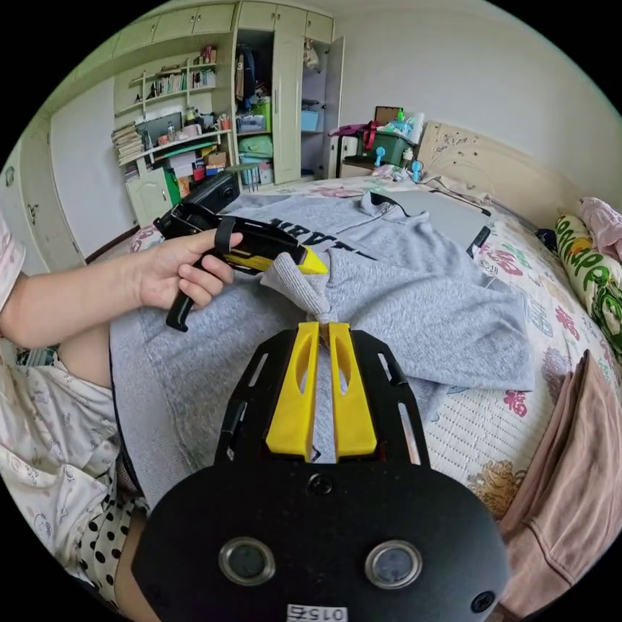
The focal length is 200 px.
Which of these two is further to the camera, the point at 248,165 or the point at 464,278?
the point at 248,165

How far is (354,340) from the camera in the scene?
0.10 m

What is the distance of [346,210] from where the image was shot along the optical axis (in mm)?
573

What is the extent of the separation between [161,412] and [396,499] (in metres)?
0.24

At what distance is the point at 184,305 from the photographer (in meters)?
0.21

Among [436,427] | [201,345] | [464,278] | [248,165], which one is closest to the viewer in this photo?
[436,427]

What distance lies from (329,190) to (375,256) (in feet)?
2.17

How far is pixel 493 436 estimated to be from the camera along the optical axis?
150 millimetres

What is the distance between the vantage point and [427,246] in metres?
0.41

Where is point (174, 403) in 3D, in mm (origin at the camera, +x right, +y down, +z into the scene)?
(-154, 99, 184)

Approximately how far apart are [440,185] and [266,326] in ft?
5.91

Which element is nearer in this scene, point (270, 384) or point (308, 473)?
point (308, 473)

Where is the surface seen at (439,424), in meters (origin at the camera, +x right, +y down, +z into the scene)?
(0.142, 0.125, 0.175)

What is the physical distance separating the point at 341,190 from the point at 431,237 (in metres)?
0.58

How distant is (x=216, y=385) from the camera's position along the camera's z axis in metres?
0.20

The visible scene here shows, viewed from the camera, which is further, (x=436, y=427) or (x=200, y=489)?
(x=436, y=427)

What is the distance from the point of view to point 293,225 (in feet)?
1.54

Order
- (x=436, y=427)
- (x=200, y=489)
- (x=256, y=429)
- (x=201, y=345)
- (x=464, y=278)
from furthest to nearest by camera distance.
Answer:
(x=464, y=278) → (x=201, y=345) → (x=436, y=427) → (x=256, y=429) → (x=200, y=489)

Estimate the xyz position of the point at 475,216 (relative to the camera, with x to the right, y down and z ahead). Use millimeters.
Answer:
(815, -501, 762)

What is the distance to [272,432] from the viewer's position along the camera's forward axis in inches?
2.40

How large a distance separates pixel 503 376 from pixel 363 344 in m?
0.24

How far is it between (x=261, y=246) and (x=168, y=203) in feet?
7.96

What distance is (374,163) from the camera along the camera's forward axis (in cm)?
165.0
